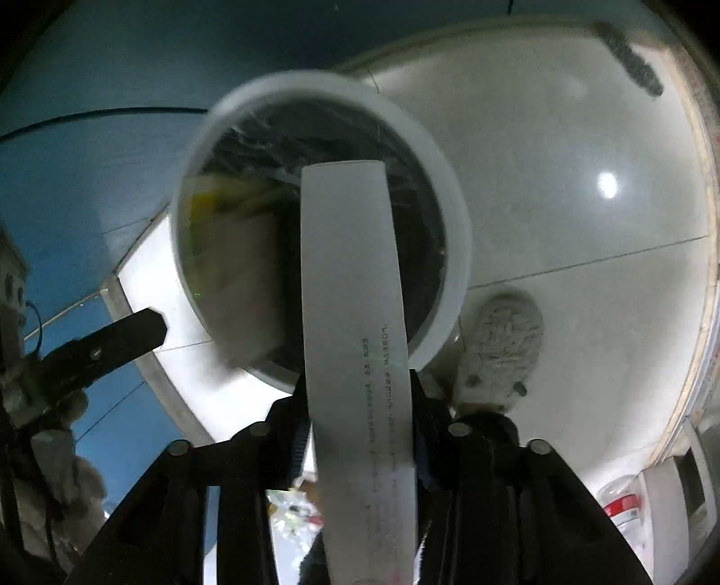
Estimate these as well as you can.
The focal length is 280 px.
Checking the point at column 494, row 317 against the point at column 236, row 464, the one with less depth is the point at column 236, row 464.
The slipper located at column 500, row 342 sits 36 cm from the camera.
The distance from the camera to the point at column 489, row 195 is 30 cm.
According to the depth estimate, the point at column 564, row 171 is 25 cm from the camera.
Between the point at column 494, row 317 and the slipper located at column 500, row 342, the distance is 4 cm.
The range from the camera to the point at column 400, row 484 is 9 cm.
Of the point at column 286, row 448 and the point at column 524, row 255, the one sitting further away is the point at column 524, row 255.
